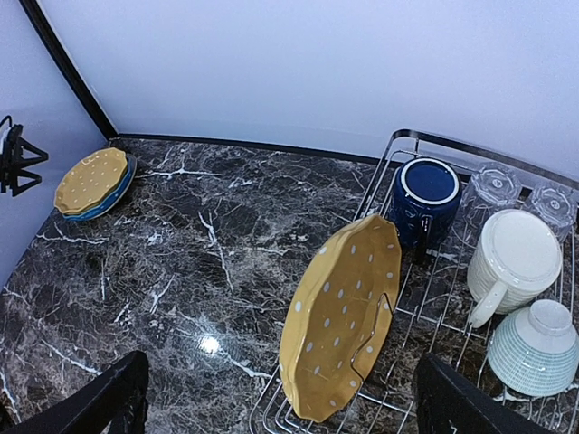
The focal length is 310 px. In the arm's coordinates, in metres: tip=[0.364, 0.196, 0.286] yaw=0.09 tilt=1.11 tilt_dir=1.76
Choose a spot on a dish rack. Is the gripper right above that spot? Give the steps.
Dish rack: at (435, 303)
Where the gripper would land: (325, 403)
Gap right in the picture ≈ 0.144 m
Gap up in the picture ≈ 0.112 m
Picture right, in the arm's axes = (cos(yaw), sin(yaw)) = (cos(0.09), sin(0.09)) = (0.996, 0.090)
Picture up, in the arm's axes = (-sin(yaw), cos(yaw)) = (-0.090, 0.996)
Move = gap right · picture right + gap up · picture up = 0.144 · (0.996, 0.090) + 0.112 · (-0.090, 0.996) = (0.133, 0.125) m
New position = tip + move = (0.364, 0.196) + (0.133, 0.125) = (0.497, 0.321) m
Length of the move = √(0.133² + 0.125²) = 0.183 m
Lined up (within 0.02 m)? 0.183 ≥ 0.02, so no
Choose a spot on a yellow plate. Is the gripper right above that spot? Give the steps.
Yellow plate: at (355, 268)
Where the gripper would land: (325, 403)
Gap right in the picture ≈ 0.037 m
Gap up in the picture ≈ 0.108 m
Picture right, in the arm's axes = (cos(yaw), sin(yaw)) = (cos(0.09), sin(0.09)) = (0.996, 0.090)
Picture up, in the arm's axes = (-sin(yaw), cos(yaw)) = (-0.090, 0.996)
Move = gap right · picture right + gap up · picture up = 0.037 · (0.996, 0.090) + 0.108 · (-0.090, 0.996) = (0.027, 0.111) m
New position = tip + move = (0.364, 0.196) + (0.027, 0.111) = (0.391, 0.307) m
Length of the move = √(0.027² + 0.111²) = 0.114 m
Lined up (within 0.02 m)? 0.114 ≥ 0.02, so no
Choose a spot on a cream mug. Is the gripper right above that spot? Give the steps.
Cream mug: at (517, 258)
Where the gripper would land: (325, 403)
Gap right in the picture ≈ 0.211 m
Gap up in the picture ≈ 0.102 m
Picture right, in the arm's axes = (cos(yaw), sin(yaw)) = (cos(0.09), sin(0.09)) = (0.996, 0.090)
Picture up, in the arm's axes = (-sin(yaw), cos(yaw)) = (-0.090, 0.996)
Move = gap right · picture right + gap up · picture up = 0.211 · (0.996, 0.090) + 0.102 · (-0.090, 0.996) = (0.201, 0.121) m
New position = tip + move = (0.364, 0.196) + (0.201, 0.121) = (0.565, 0.317) m
Length of the move = √(0.201² + 0.121²) = 0.235 m
Lined up (within 0.02 m)? 0.235 ≥ 0.02, so no
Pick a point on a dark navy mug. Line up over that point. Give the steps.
Dark navy mug: at (427, 192)
Where the gripper would land: (325, 403)
Gap right in the picture ≈ 0.134 m
Gap up in the picture ≈ 0.201 m
Picture right, in the arm's axes = (cos(yaw), sin(yaw)) = (cos(0.09), sin(0.09)) = (0.996, 0.090)
Picture up, in the arm's axes = (-sin(yaw), cos(yaw)) = (-0.090, 0.996)
Move = gap right · picture right + gap up · picture up = 0.134 · (0.996, 0.090) + 0.201 · (-0.090, 0.996) = (0.115, 0.212) m
New position = tip + move = (0.364, 0.196) + (0.115, 0.212) = (0.479, 0.408) m
Length of the move = √(0.115² + 0.212²) = 0.241 m
Lined up before moving (within 0.02 m)? 0.241 ≥ 0.02, so no
